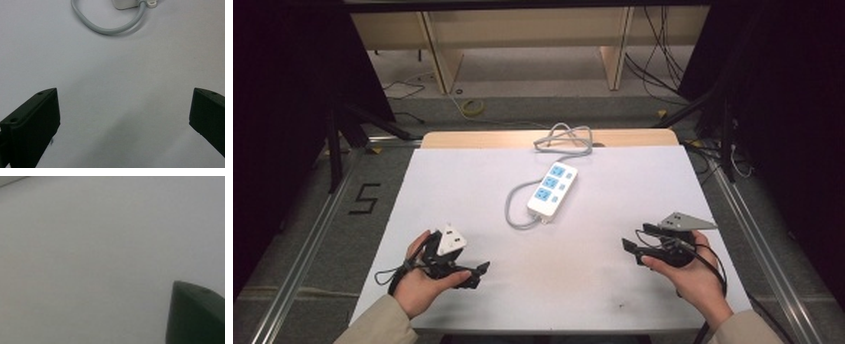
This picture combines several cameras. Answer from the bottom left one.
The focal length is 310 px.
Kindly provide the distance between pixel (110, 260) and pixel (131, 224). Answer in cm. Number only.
3.9

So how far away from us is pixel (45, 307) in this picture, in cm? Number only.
18.6

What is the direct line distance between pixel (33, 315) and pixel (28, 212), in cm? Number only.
9.8

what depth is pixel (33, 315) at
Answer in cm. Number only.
18.2

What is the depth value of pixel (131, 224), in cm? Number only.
24.0

